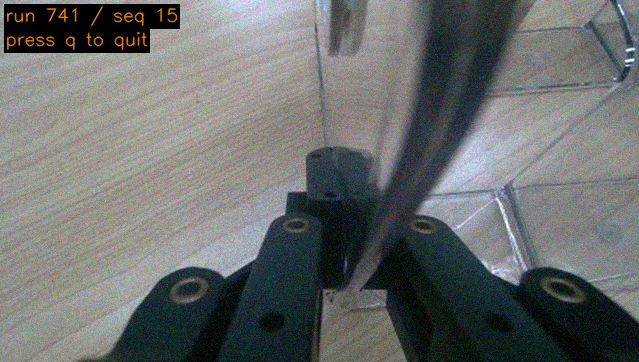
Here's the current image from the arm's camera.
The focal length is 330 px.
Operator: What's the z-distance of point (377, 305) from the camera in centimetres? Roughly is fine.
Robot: 13
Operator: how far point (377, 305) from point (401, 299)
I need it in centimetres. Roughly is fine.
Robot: 6
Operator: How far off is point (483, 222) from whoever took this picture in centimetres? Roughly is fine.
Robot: 15
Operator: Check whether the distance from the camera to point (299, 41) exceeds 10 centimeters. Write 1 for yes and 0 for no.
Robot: 1
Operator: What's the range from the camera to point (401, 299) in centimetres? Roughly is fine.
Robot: 8
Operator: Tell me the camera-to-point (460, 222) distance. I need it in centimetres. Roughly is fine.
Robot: 15
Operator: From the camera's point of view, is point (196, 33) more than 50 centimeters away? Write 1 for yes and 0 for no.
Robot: 0
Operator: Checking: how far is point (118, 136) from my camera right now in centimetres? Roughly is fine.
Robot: 17
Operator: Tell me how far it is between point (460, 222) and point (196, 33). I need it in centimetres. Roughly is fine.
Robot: 19
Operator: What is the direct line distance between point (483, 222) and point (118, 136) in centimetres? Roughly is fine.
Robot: 19
